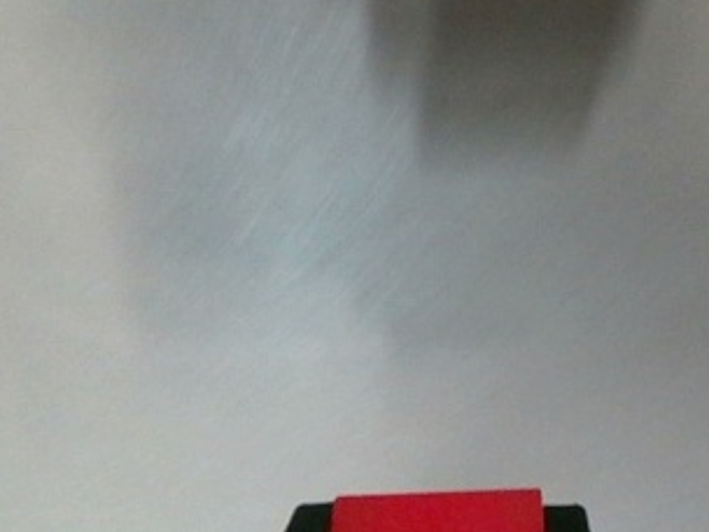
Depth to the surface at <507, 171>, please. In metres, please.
0.199 metres
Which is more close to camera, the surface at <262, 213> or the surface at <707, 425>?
The surface at <262, 213>
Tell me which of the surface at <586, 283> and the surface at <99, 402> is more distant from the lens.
The surface at <99, 402>
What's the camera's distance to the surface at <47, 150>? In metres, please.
0.203 metres
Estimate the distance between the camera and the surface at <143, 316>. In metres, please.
0.238 metres
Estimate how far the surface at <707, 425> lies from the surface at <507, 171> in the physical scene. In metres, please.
0.118 metres
